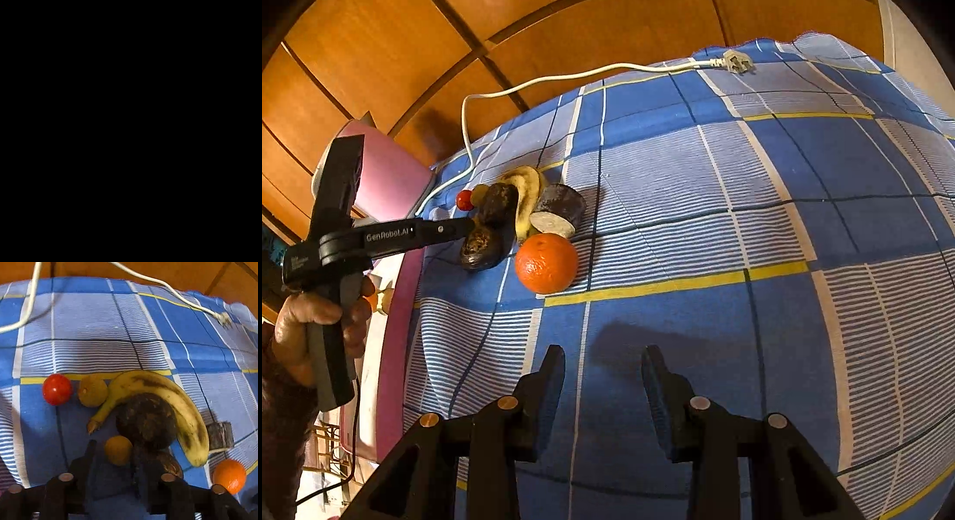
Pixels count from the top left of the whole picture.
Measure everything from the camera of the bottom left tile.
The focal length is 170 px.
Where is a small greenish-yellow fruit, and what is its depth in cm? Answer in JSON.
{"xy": [93, 391], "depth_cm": 13.4}
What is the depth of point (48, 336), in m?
0.166
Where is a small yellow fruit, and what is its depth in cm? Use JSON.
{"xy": [118, 450], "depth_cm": 11.9}
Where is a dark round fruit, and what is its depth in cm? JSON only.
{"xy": [146, 424], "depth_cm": 12.8}
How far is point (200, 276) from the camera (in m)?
0.292
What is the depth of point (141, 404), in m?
0.133
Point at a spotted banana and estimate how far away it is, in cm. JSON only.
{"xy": [187, 417], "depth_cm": 14.5}
